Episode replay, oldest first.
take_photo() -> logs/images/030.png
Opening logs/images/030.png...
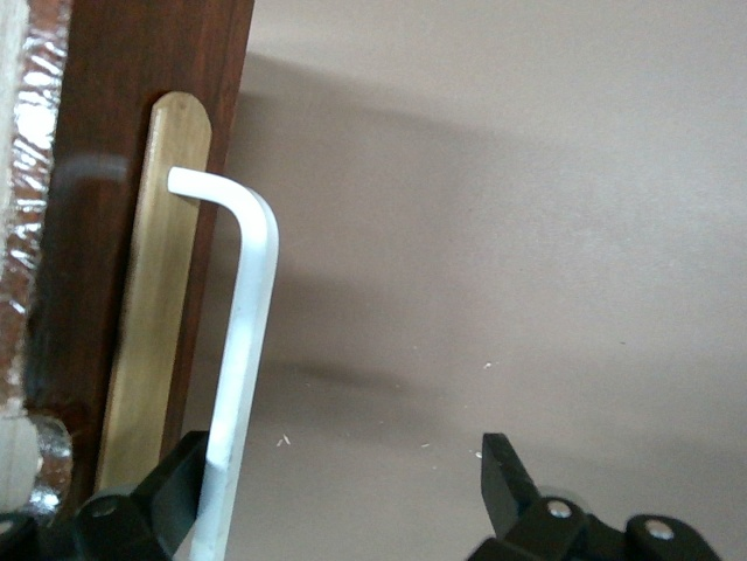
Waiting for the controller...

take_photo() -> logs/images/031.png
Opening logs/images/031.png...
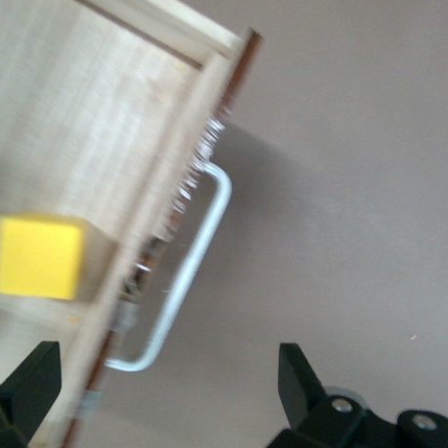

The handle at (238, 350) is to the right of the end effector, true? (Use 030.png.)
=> No.
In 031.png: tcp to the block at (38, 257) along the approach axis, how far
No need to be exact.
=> 76 millimeters.
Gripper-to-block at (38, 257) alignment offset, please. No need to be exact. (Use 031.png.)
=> Left 88 millimeters and up 33 millimeters.
